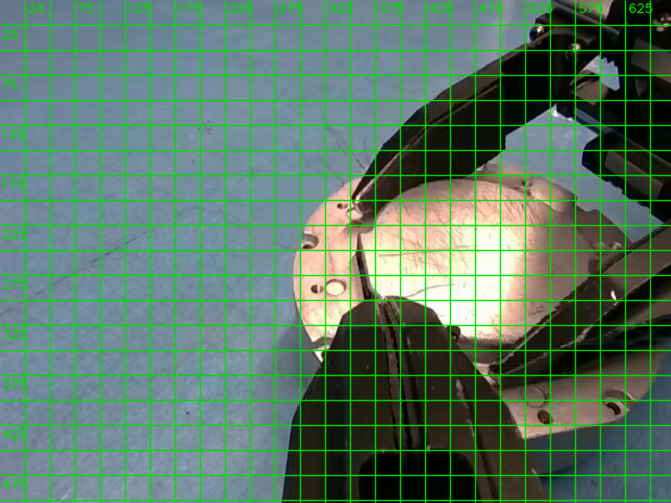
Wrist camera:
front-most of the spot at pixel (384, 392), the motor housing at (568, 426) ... the spot at pixel (384, 392)
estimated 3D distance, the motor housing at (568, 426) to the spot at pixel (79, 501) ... 114 millimetres
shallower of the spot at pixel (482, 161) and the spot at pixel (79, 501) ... the spot at pixel (79, 501)
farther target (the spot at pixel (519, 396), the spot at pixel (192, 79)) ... the spot at pixel (192, 79)
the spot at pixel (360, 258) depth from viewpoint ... 125 millimetres
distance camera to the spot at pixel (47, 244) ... 182 millimetres
